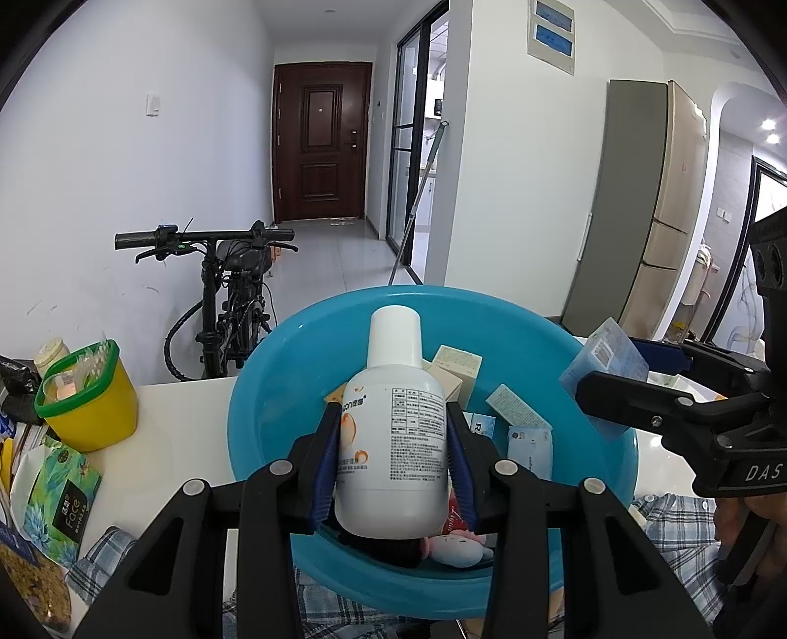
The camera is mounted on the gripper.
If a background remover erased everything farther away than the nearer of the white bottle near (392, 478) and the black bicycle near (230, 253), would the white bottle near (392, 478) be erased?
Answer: No.
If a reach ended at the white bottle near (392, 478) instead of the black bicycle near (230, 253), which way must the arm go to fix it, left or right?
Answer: Left.
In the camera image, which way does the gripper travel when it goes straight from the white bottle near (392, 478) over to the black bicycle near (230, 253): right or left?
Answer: Left.
